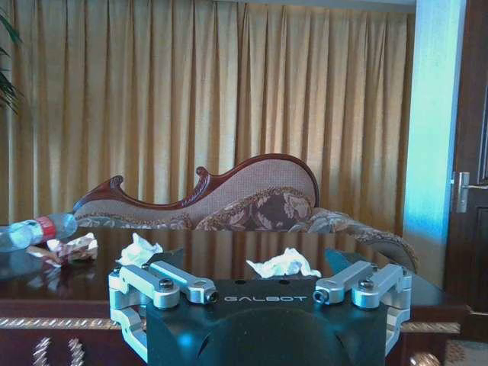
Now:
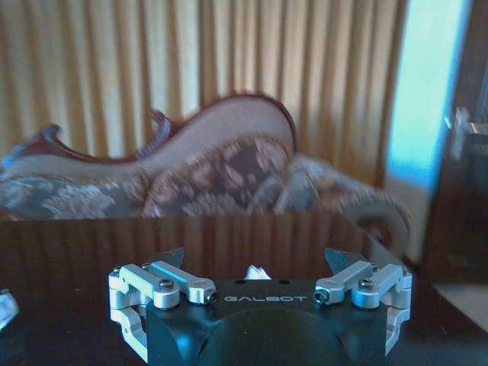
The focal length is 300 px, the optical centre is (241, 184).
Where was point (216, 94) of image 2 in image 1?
[249, 156]
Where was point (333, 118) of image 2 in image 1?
[352, 178]
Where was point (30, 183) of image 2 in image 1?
[98, 220]
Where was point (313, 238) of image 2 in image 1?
[325, 243]
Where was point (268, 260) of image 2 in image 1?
hidden
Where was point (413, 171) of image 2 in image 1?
[427, 225]
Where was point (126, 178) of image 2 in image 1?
[173, 221]
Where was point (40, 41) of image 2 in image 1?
[112, 113]
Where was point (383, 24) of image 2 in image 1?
[393, 100]
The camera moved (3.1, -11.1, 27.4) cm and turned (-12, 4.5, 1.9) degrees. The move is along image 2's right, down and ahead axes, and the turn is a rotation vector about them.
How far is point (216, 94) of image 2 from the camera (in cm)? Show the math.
Match in image 1: (249, 156)
Lens distortion: small
Corrected for the turn = (249, 156) rotated by (12, -4.5, -1.9) degrees = (223, 90)
Disparity in x = 223 - 216 = 7 px, too small to triangulate
Depth ~ 219.5 cm
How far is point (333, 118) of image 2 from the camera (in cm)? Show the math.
Match in image 1: (352, 178)
Lens distortion: small
Corrected for the turn = (352, 178) rotated by (12, -4.5, -1.9) degrees = (327, 112)
Disparity in x = 327 - 333 = -6 px, too small to triangulate
Depth ~ 237.9 cm
